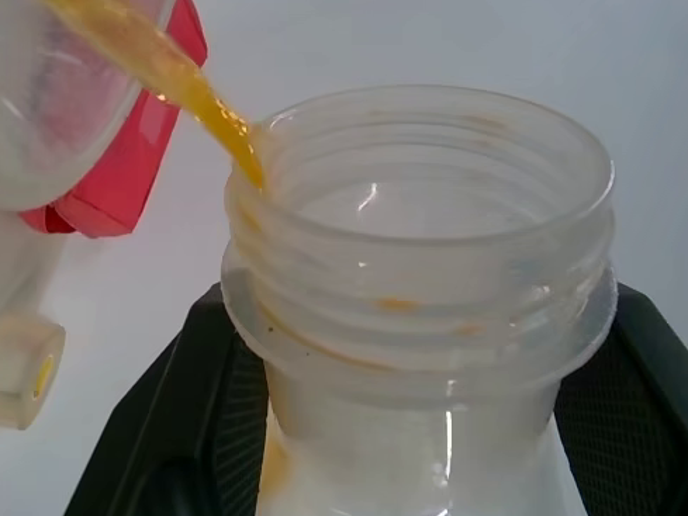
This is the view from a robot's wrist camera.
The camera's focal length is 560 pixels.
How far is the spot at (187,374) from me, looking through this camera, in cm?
Roughly 6.6 cm.

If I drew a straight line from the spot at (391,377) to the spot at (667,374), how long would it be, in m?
Roughly 0.033 m.

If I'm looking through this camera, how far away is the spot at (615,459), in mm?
Roughly 71 mm.

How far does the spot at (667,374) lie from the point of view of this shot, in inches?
Roughly 2.6 in.

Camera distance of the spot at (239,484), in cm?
Roughly 6.9 cm.

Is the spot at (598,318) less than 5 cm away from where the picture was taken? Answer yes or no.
No.

